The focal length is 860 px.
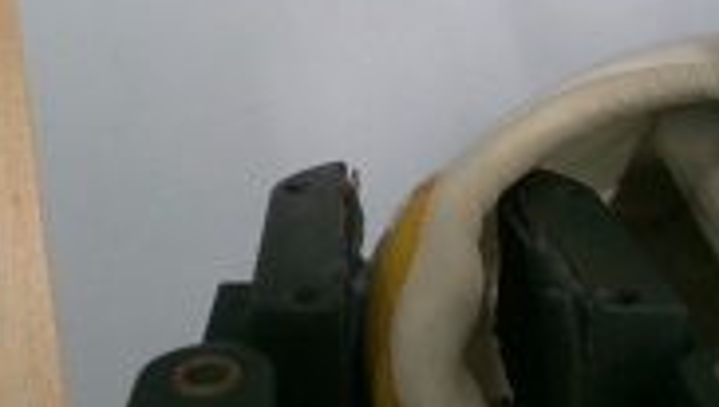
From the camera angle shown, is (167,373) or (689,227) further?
(689,227)

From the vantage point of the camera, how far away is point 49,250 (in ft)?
0.524

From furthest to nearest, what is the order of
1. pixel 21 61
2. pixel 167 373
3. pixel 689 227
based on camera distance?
pixel 21 61 → pixel 689 227 → pixel 167 373

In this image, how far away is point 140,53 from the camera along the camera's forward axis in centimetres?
16.7

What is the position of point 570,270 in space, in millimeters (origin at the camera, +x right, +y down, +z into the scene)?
(20, 6, 80)

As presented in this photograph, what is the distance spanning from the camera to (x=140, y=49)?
167 millimetres

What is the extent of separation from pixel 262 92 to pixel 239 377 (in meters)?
0.096

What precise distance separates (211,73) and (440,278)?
0.091 meters

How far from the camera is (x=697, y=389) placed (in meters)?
0.068

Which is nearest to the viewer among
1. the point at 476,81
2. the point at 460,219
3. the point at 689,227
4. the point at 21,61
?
the point at 460,219

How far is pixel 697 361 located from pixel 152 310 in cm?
10.4

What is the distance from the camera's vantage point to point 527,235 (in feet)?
0.293

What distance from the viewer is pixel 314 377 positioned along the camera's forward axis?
0.249 feet

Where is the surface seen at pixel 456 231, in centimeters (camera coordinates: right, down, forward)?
(1.0, 0.3, 9.1)

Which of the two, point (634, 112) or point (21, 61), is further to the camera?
point (21, 61)

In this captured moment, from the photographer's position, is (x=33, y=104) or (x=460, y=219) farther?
(x=33, y=104)

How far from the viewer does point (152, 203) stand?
158mm

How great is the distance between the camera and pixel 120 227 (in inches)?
6.21

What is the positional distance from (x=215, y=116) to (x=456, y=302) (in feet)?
0.287

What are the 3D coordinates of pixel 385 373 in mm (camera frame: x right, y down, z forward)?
(2, 16, 83)

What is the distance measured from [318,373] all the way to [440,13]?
9.8 cm

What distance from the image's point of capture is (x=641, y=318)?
2.90 inches
